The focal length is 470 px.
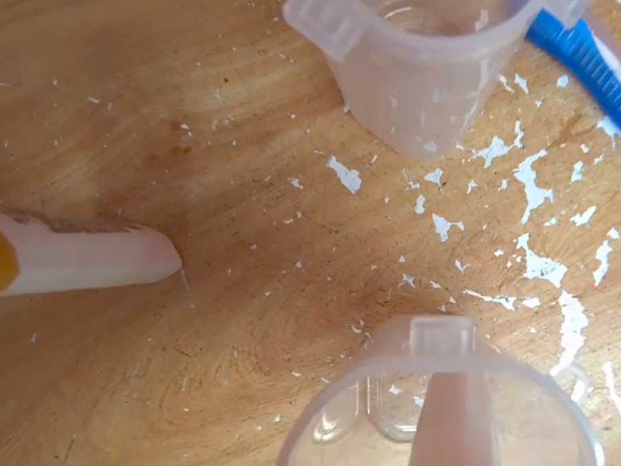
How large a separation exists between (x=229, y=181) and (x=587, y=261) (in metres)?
0.186

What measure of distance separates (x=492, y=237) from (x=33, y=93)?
227mm

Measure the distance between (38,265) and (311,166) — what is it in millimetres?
120

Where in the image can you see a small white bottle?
[450, 438]

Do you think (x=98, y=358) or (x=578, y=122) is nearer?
(x=578, y=122)

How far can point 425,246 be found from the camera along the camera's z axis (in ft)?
0.769

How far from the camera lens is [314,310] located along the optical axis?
24.4 cm

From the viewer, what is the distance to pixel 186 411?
253 mm

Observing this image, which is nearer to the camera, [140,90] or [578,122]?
[578,122]

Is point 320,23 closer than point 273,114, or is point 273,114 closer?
point 320,23

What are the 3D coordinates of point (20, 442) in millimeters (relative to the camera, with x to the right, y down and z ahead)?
(-133, 97, 268)

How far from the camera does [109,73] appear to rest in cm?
26.9

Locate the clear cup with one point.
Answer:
(438, 339)

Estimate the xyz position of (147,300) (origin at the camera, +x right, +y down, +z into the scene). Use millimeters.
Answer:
(-74, 33, 260)

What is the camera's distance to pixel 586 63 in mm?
213

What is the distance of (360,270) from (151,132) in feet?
0.383

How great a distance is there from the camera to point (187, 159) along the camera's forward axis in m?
0.260

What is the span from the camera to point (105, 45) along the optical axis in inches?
10.62

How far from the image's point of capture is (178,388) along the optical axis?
0.255m
